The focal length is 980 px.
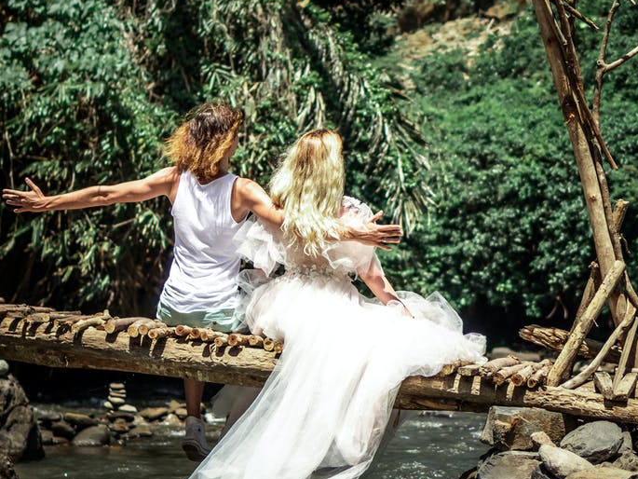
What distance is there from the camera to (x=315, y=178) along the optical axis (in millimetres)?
5488

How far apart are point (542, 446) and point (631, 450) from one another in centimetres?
50

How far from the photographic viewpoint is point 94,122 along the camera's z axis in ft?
35.2

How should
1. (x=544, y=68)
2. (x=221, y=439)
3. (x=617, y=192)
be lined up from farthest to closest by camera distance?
1. (x=544, y=68)
2. (x=617, y=192)
3. (x=221, y=439)

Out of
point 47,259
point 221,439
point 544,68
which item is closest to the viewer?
point 221,439

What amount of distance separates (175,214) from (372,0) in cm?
1175

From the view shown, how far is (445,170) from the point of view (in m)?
14.5

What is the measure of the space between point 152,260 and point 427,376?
279 inches

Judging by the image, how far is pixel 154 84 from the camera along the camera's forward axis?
11.5m

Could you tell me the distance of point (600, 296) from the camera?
567 cm

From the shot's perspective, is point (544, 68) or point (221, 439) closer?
point (221, 439)

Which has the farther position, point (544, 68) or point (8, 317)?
point (544, 68)

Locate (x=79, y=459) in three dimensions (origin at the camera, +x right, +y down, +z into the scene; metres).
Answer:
(-2.34, 2.16, 9.70)

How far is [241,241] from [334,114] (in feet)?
22.0

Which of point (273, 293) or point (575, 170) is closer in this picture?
point (273, 293)

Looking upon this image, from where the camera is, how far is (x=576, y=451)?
18.0 feet

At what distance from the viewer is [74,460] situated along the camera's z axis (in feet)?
31.6

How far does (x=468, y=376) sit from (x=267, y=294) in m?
1.23

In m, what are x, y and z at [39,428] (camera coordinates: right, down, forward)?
(-2.94, 1.99, 10.47)

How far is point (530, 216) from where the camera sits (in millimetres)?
14354

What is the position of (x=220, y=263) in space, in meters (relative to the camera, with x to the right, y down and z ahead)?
(-0.58, 0.14, 5.84)

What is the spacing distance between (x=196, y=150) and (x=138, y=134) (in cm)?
508

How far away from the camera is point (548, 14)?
5854mm
